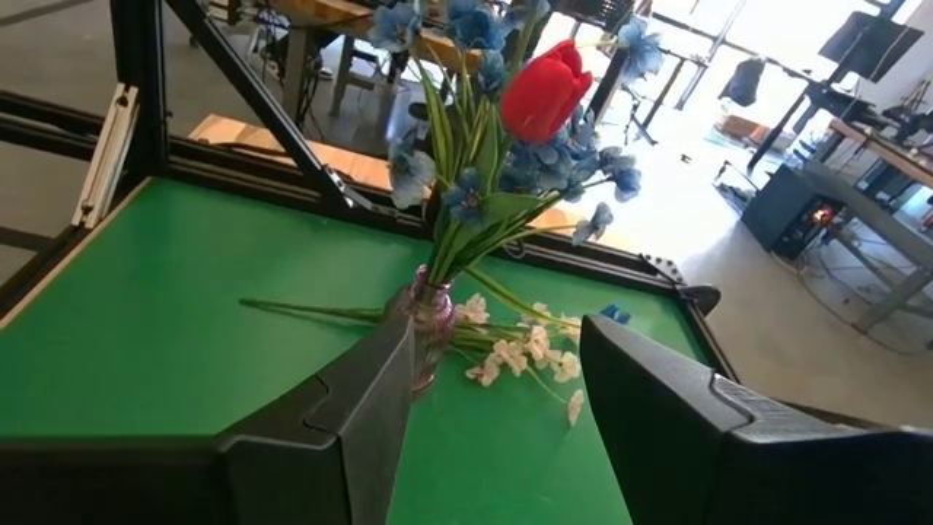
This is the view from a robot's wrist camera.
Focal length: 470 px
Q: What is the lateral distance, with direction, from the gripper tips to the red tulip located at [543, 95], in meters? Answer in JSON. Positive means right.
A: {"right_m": 0.025}
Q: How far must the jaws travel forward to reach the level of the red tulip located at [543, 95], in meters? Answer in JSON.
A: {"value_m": 0.130}
